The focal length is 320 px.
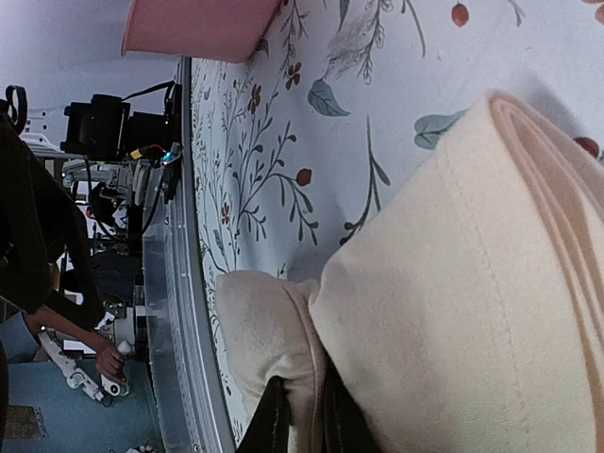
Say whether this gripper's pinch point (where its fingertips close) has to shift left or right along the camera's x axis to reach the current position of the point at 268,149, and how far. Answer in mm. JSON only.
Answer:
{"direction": "left", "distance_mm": 19}

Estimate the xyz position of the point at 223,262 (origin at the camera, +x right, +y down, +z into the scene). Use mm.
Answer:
(-54, 26, 211)

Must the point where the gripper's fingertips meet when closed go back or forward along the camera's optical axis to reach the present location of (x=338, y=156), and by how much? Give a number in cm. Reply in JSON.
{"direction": "forward", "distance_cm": 2.0}

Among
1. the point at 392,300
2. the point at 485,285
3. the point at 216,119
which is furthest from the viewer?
the point at 216,119

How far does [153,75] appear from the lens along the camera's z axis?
55.2cm

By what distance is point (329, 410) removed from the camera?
0.072 m

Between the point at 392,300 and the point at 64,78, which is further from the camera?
the point at 64,78

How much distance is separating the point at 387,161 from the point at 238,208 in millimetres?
119

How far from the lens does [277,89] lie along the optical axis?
157mm

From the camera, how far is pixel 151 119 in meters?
0.388

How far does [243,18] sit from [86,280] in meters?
0.173

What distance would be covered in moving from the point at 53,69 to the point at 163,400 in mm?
673

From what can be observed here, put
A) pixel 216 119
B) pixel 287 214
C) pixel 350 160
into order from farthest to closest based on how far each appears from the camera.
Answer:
pixel 216 119 > pixel 287 214 > pixel 350 160

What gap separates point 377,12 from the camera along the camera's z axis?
0.096 metres

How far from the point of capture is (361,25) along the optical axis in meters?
0.104

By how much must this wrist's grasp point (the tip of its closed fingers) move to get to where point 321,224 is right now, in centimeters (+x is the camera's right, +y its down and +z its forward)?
(0.5, -5.2, 2.6)

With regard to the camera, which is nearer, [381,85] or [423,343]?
[423,343]

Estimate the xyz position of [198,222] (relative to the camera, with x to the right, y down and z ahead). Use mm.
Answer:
(-92, -2, 273)

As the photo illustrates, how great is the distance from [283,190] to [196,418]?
0.270 meters

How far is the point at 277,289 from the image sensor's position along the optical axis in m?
0.103

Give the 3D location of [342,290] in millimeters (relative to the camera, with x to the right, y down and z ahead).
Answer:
(11, 19, 89)

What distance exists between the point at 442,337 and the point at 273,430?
44 mm

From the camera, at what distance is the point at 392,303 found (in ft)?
0.251

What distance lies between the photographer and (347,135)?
0.109 m

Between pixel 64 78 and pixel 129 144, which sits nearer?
pixel 129 144

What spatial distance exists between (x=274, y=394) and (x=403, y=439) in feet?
0.122

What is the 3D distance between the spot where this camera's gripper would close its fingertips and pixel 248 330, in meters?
0.027
